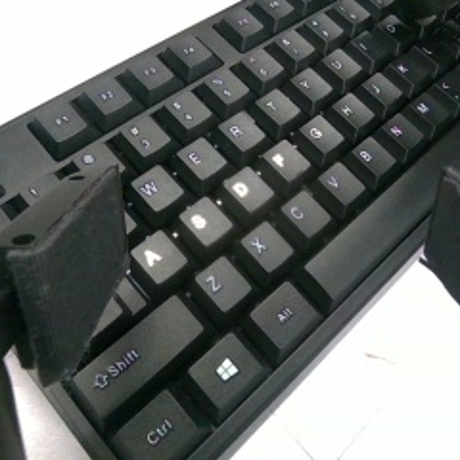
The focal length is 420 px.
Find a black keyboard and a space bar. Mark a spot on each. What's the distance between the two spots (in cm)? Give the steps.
Black keyboard: pixel (280, 125), depth ≈ 15.3 cm
Space bar: pixel (345, 261), depth ≈ 13.8 cm
Gap across the image ≈ 5.3 cm
Depth gap = 15.3 - 13.8 = 1.5 cm
Straight-line distance = √(gap across the image² + depth gap²) = √(5.3² + 1.5²) = 5.5 cm
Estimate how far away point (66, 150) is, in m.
0.139
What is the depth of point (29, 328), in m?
0.071
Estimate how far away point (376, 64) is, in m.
0.175
